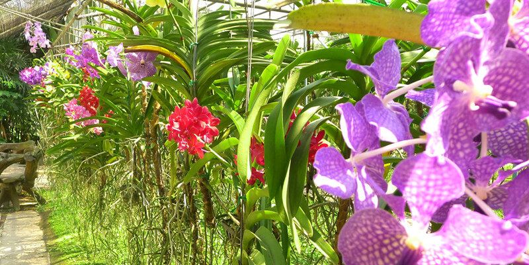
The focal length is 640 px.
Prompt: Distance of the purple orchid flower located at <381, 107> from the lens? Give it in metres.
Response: That's 0.534 metres.

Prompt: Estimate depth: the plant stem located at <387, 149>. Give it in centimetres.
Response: 50.5 centimetres or so.

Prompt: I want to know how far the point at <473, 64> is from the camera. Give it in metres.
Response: It's about 0.490 metres away.

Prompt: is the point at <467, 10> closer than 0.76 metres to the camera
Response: Yep.

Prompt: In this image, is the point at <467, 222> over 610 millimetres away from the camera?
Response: Nope.

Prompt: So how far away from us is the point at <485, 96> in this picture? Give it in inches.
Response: Roughly 18.8 inches from the viewpoint.

